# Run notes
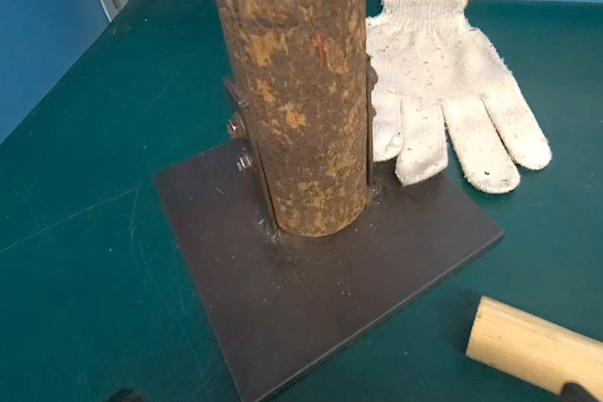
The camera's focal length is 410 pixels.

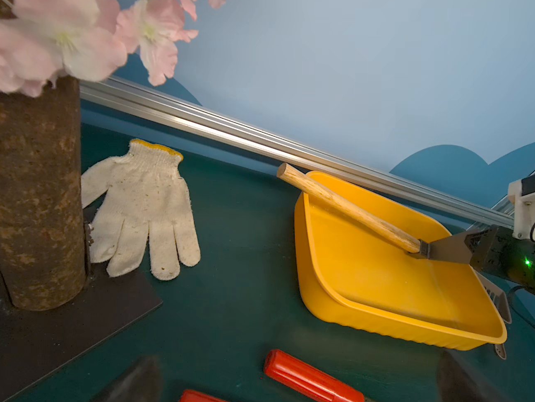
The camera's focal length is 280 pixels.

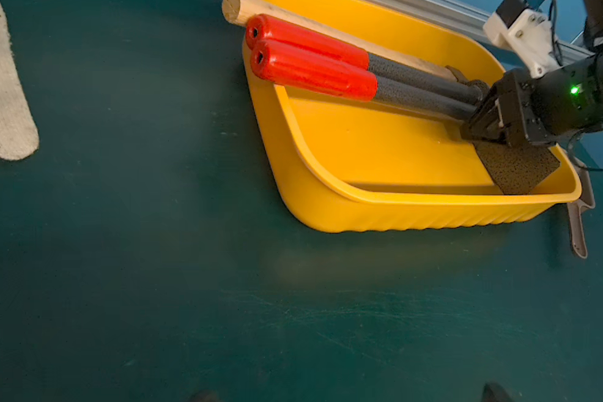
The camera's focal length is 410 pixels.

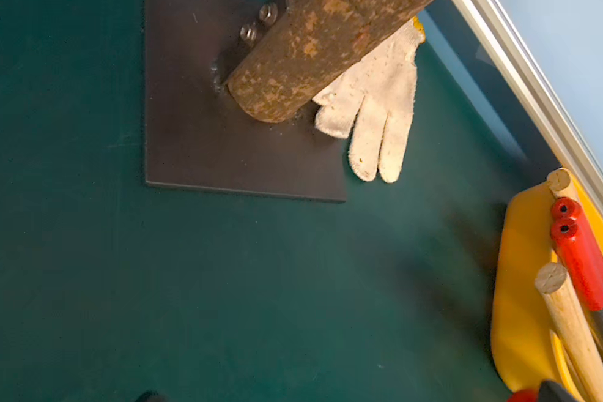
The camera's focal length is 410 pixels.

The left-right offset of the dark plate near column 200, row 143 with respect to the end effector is 8.4 cm to the left.
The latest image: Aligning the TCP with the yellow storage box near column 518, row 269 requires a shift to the right.
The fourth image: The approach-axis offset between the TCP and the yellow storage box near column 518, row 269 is 22.4 cm.
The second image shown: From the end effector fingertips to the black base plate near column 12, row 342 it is 26.0 cm.
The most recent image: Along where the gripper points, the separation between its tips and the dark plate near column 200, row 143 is 15.2 cm.
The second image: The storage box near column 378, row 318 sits 27.8 cm from the gripper's fingertips.
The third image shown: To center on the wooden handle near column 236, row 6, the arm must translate left.
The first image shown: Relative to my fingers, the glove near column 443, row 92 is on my right.
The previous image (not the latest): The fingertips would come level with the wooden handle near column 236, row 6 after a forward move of 23.1 cm.
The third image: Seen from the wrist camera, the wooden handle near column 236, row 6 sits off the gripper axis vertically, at 4.9 cm up.
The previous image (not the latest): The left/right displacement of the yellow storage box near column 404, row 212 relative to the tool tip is 4.2 cm to the right.
